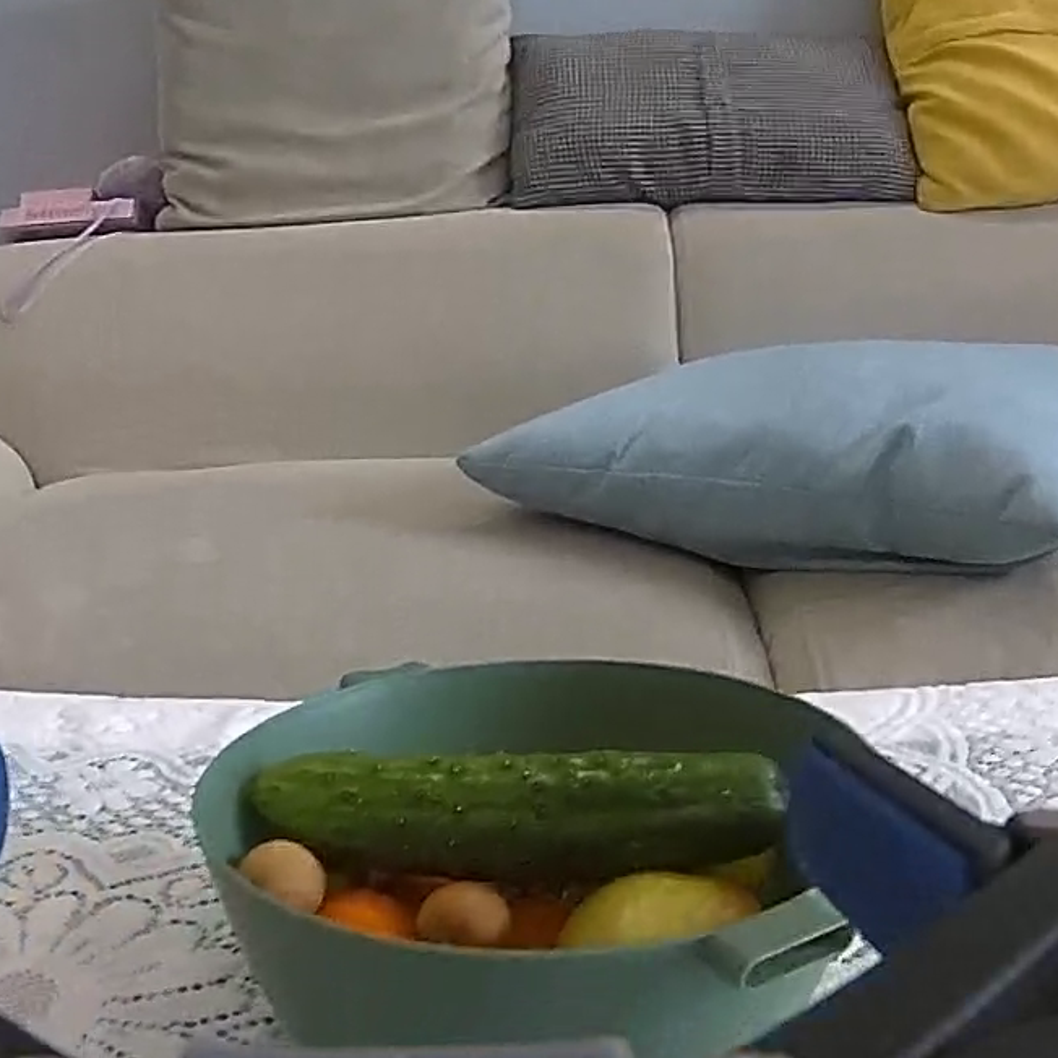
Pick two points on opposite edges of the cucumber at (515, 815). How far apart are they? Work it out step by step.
Actual size ≈ 3.7 cm
Opposite edges: (515, 755), (516, 884)
Size in pixels = sqrt((516 - 515)^2 + (884 - 755)^2) = 129 px
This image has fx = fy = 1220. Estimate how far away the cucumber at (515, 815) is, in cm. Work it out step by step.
Distance = focal length * actual size / size in pixels = 1220 * 3.7 / 129 = 35.0 cm
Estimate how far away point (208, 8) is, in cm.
143.1
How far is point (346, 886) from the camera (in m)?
0.345
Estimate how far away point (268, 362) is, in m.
1.379
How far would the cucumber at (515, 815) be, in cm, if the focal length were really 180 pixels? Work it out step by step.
Distance = focal length * actual size / size in pixels = 180 * 3.7 / 129 = 5.2 cm
